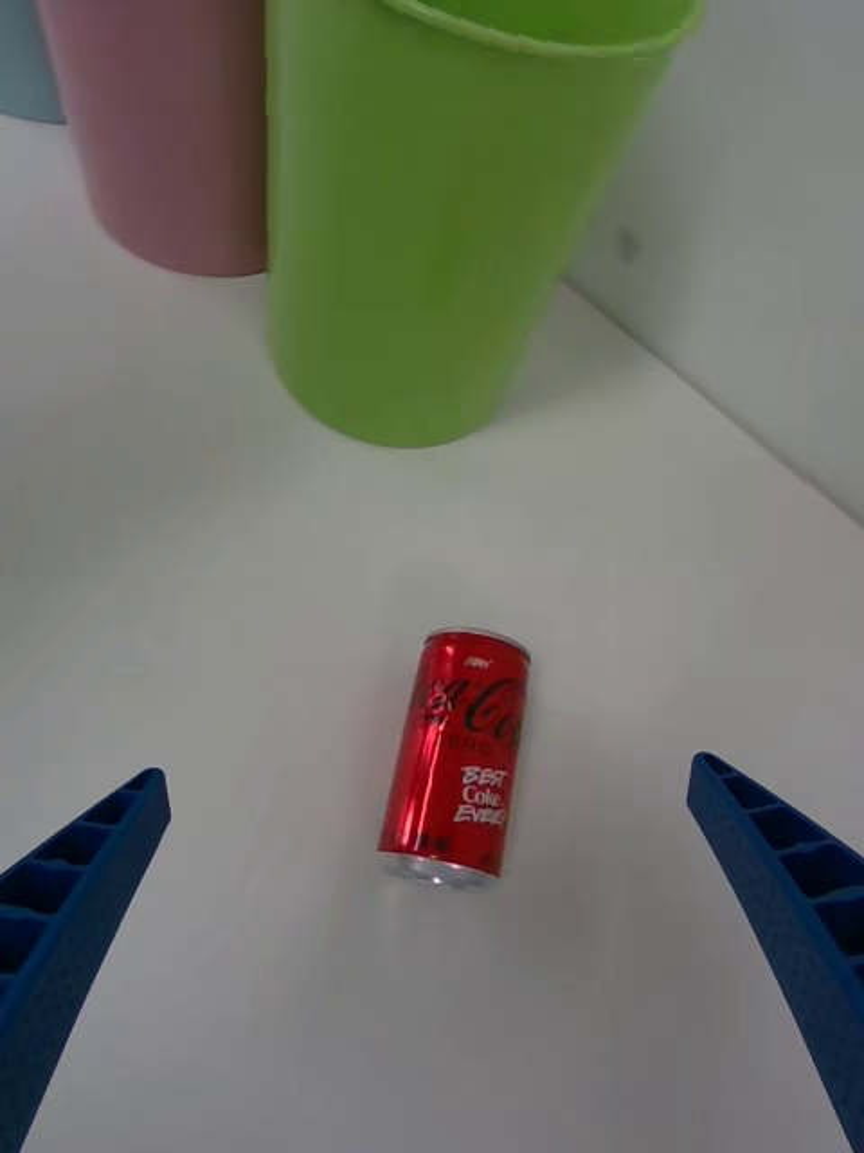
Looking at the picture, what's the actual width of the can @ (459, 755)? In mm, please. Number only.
51
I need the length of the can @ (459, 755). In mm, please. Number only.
102
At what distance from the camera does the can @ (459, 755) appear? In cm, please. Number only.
28.9
